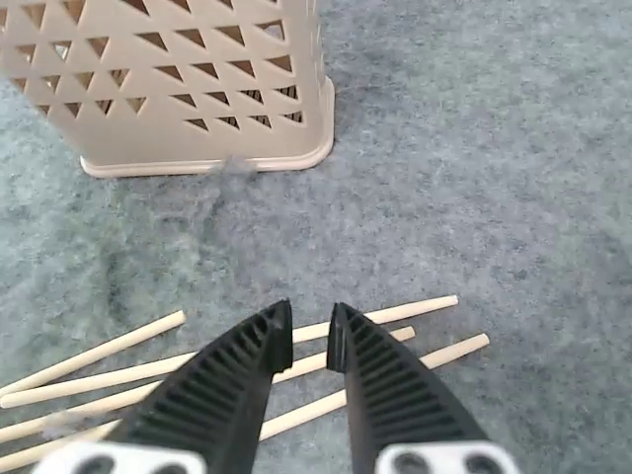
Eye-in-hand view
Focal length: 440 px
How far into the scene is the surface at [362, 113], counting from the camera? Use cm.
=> 24.1 cm
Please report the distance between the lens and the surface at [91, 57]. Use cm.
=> 18.6 cm
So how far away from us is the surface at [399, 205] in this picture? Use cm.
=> 21.1 cm
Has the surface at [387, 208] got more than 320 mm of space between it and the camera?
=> no
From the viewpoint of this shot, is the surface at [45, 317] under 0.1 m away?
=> no
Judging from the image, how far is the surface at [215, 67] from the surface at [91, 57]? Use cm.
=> 5.2 cm
